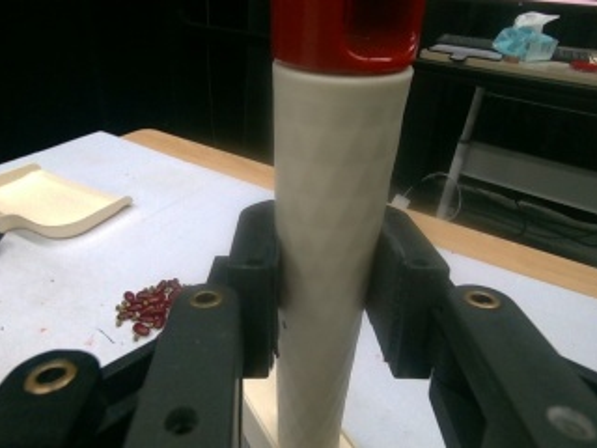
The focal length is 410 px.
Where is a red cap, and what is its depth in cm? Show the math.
Position in the image: (338, 36)
Edges: (273, 37), (418, 37)
Apparent span = 418 − 273 = 145 px
Actual span ≈ 2.4 cm
Depth = focal length × actual span / apparent span = 410 × 2.4 / 145 = 6.8 cm
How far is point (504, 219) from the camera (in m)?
1.80
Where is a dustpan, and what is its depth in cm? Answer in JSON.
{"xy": [38, 202], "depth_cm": 48.8}
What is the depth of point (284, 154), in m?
0.08
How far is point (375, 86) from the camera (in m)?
0.07
